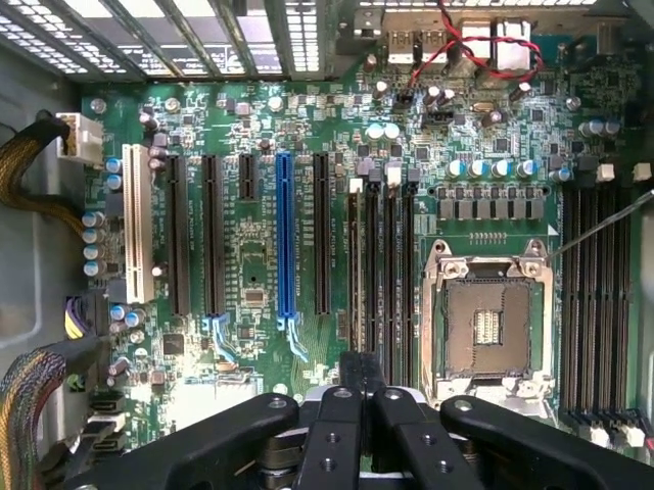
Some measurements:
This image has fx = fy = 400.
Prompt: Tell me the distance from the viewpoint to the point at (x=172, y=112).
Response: 22.3 cm.

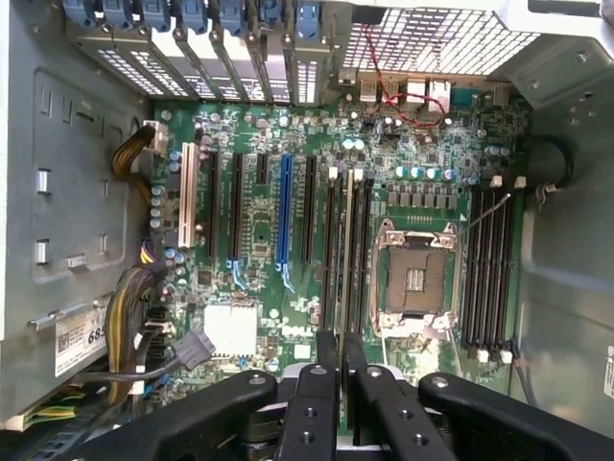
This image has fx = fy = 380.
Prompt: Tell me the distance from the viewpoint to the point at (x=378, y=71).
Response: 27.9 cm.

